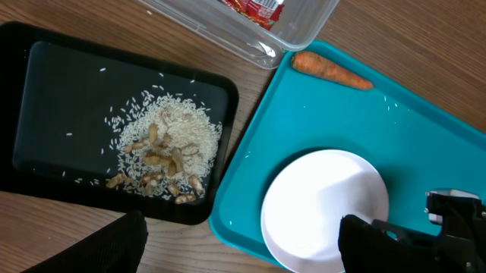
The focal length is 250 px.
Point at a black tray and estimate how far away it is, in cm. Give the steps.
Pixel: (63, 60)
Endpoints: (92, 206), (121, 51)
Size in the image = √((121 - 92)² + (206 - 51)²) = 158 px
True size ≈ 19.8 cm
Distance from the camera = focal length · true size / size in the image = 250 · 19.8 / 158 = 31.3 cm
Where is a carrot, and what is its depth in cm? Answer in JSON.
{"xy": [311, 64], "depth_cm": 30.7}
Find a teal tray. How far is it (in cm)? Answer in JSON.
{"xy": [380, 123], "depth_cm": 35.6}
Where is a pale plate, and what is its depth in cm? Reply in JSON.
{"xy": [328, 186], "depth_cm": 34.3}
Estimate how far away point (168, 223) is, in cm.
34.2
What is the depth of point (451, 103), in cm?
36.8
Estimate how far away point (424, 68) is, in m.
0.36
